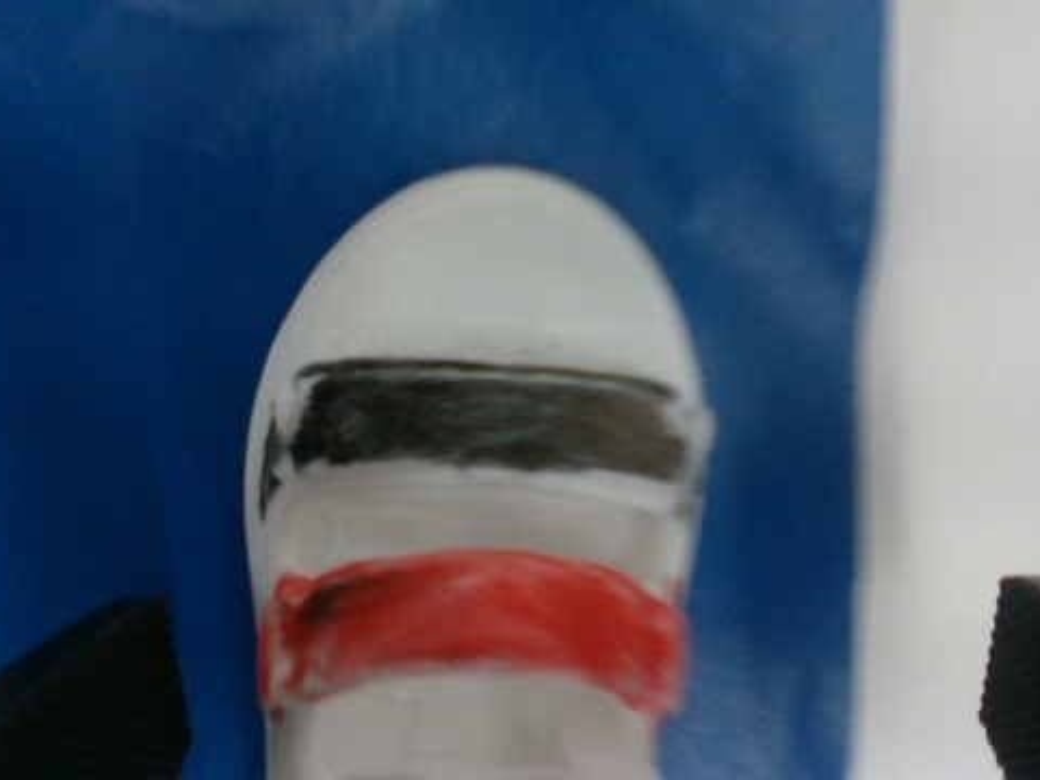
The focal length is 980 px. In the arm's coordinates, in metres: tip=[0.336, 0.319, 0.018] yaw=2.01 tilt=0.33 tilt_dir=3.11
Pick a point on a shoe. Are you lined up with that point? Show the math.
Shoe: pixel (477, 521)
Spot straight below the gripper: (609, 659)
Error right in the picture ≈ -0.016 m
Error up in the picture ≈ 0.016 m
Picture right, in the arm's axes = (cos(yaw), sin(yaw)) = (cos(2.01), sin(2.01)) = (-0.425, 0.905)
Picture up, in the arm's axes = (-sin(yaw), cos(yaw)) = (-0.905, -0.425)
Move = error right * picture right + error up * picture up = -0.016 * (-0.425, 0.905) + 0.016 * (-0.905, -0.425) = (-0.008, -0.021) m
Target = tip + move = (0.336, 0.319) + (-0.008, -0.021) = (0.328, 0.298) m
Distance to move = sqrt((-0.008)^2 + (-0.021)^2) = 0.022 m
Lined up (within 0.02 m)? 0.022 >= 0.02, so no
